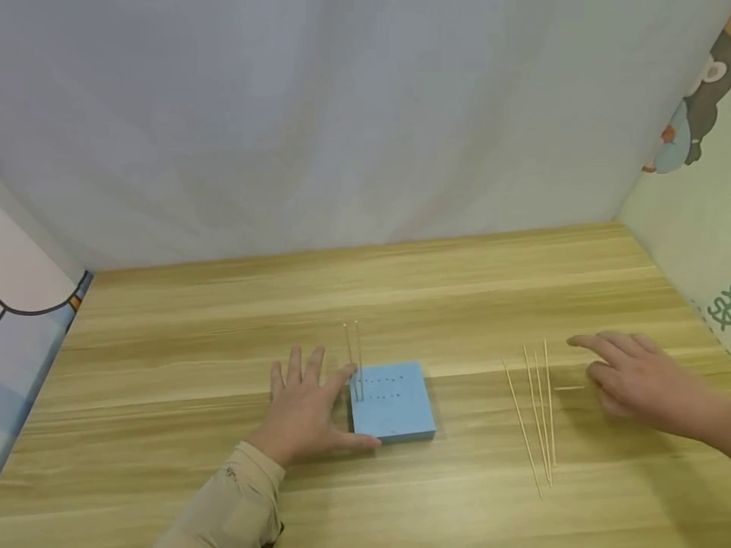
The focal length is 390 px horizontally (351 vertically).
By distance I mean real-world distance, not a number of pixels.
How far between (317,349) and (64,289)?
1.568 feet

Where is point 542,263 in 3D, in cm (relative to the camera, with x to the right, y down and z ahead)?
(30.0, -1.9, 67.5)

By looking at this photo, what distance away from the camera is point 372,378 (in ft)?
1.683

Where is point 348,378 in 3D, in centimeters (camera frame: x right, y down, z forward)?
(-2.2, 15.0, 50.4)

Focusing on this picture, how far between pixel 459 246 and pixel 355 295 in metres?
0.218

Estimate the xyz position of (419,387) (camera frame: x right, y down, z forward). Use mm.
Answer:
(70, 163, 507)

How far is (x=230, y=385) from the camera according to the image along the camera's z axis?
0.554m

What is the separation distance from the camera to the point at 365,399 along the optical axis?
1.625 feet

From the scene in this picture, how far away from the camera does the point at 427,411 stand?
48.8 cm

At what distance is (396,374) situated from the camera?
517 mm

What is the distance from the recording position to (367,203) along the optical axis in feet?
2.269

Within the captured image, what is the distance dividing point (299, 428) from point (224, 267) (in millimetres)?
392

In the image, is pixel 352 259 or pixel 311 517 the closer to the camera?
pixel 311 517

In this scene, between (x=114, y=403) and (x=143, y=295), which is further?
(x=143, y=295)

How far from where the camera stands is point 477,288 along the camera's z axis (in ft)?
2.122

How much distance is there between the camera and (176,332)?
0.606 metres

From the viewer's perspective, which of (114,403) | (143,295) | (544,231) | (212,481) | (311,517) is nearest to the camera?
(212,481)

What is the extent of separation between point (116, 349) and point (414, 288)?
0.486 meters

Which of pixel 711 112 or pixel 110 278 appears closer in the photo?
pixel 711 112

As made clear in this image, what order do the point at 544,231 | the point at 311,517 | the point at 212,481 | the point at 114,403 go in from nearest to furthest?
the point at 212,481 → the point at 311,517 → the point at 114,403 → the point at 544,231

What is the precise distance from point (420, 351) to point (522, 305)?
0.620ft

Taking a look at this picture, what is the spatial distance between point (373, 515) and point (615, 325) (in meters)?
0.459

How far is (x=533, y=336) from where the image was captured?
0.599m
